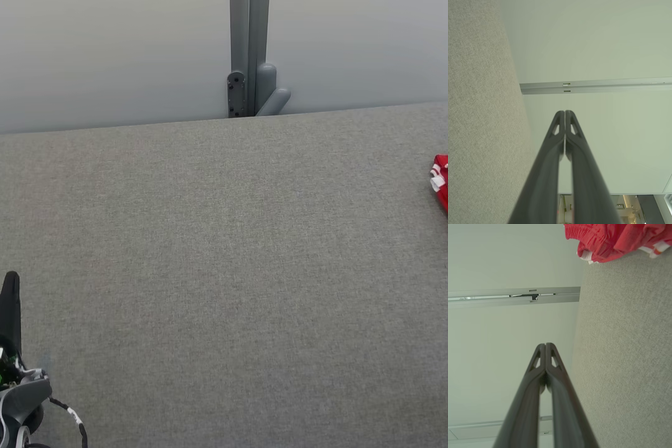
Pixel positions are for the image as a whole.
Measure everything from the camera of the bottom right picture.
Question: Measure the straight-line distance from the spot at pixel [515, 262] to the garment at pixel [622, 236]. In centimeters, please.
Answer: 51.0

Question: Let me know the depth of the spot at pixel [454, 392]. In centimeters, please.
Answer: 81.8

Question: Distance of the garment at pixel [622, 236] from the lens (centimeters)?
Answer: 12.9

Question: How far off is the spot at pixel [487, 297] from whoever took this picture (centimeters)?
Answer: 60.3

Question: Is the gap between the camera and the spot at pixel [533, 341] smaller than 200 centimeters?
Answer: yes

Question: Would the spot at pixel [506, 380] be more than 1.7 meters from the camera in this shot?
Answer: no

